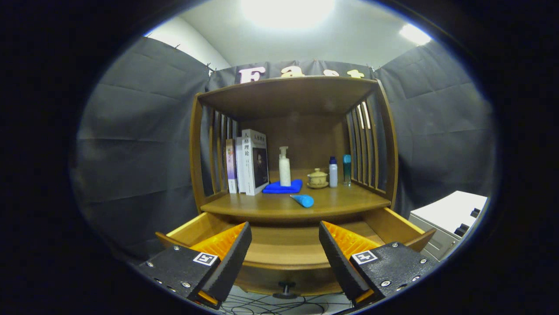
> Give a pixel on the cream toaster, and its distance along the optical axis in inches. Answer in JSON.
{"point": null, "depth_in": null}
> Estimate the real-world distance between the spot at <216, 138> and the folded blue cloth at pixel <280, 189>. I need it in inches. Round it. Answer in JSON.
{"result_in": 13}
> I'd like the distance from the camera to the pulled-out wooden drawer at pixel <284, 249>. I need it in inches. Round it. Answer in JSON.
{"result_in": 12}
